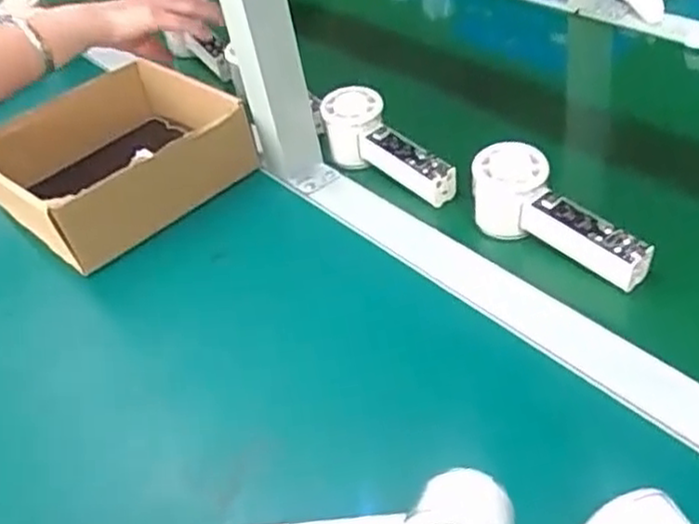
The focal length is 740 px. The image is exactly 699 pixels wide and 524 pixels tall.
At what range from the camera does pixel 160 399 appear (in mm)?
846

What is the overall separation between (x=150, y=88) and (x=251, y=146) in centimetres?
16.6

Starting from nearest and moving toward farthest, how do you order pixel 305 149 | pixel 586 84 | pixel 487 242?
pixel 487 242 < pixel 305 149 < pixel 586 84

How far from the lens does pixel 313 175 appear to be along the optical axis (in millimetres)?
707

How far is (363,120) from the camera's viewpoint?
0.676 metres

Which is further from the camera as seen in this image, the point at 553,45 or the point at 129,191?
the point at 553,45

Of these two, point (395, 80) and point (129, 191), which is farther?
point (395, 80)

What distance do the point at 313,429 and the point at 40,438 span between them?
0.328 meters

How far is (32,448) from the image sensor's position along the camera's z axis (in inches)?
34.61

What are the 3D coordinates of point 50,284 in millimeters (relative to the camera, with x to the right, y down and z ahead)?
(-307, 23, 792)

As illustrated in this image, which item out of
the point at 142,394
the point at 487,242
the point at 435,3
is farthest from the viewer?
the point at 435,3

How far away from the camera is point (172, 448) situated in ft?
2.765

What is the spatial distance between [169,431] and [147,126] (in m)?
0.335

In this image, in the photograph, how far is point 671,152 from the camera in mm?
795

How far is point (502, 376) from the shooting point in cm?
56.3

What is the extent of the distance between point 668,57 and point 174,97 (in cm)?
56.5

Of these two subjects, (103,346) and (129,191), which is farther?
(103,346)

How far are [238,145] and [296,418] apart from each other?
0.284 meters

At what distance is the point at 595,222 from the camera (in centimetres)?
54.2

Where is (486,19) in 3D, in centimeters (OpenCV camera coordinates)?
(19.4, -34.3, 103.5)

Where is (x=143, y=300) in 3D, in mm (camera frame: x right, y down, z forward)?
(-210, 39, 779)

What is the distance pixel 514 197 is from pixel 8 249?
52.4 centimetres

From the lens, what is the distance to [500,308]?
55.7 centimetres
